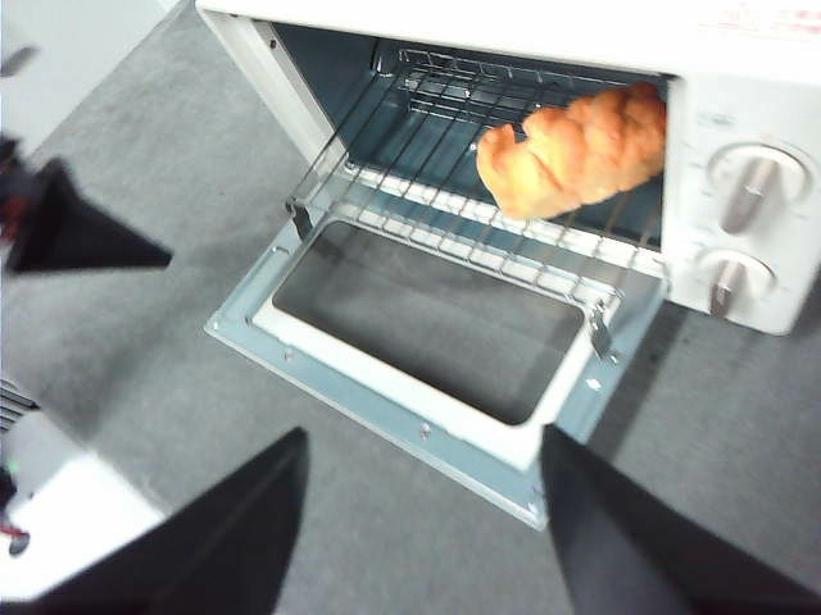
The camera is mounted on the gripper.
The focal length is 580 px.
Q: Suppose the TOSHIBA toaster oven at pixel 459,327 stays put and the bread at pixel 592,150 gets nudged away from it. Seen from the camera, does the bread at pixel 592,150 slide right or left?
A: Right
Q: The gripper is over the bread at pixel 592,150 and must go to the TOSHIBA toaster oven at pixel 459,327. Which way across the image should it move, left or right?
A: Left
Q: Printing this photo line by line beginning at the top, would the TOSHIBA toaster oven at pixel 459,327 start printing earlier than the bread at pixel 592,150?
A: No
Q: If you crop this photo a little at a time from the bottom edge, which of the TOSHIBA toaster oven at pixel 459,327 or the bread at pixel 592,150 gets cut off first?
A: The TOSHIBA toaster oven
